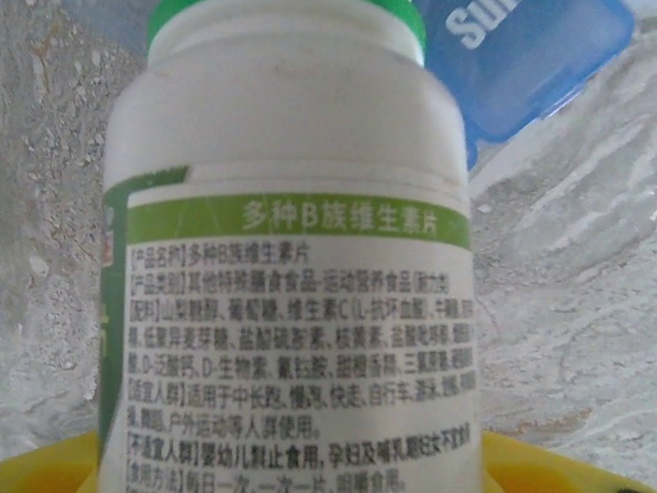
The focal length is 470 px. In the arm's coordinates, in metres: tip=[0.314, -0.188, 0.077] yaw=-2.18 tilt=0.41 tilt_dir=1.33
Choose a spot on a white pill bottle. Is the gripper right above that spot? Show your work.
White pill bottle: pixel (292, 254)
Where the gripper would land: (368, 280)
Gap right in the picture ≈ 0.007 m, ignoring height (the point only appears left of the landing spot because of the viewpoint)
Gap up in the picture ≈ 0.056 m
Picture right, in the arm's axes = (cos(yaw), sin(yaw)) = (cos(-2.18), sin(-2.18)) = (-0.572, -0.820)
Picture up, in the arm's axes = (-sin(yaw), cos(yaw)) = (0.820, -0.572)
Move = gap right × picture right + gap up × picture up = 0.007 × (-0.572, -0.820) + 0.056 × (0.820, -0.572) = (0.042, -0.038) m
New position = tip + move = (0.314, -0.188) + (0.042, -0.038) = (0.356, -0.226) m
Distance to move = √(0.042² + (-0.038)²) = 0.057 m
Lined up (within 0.02 m)? 0.057 ≥ 0.02, so no
